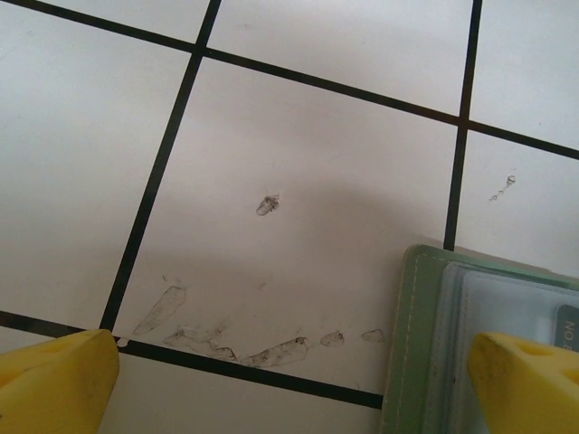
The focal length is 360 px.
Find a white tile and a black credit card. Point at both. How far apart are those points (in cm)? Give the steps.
White tile: pixel (87, 95), depth ≈ 11.7 cm
Black credit card: pixel (567, 314), depth ≈ 11.3 cm
Gap in the image plane ≈ 17.1 cm
Depth gap = 11.7 - 11.3 = 0.4 cm
Total distance = √(gap in the image plane² + depth gap²) = √(17.1² + 0.4²) = 17.1 cm
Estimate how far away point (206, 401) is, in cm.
10.2
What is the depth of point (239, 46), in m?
0.128
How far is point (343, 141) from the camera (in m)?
0.124
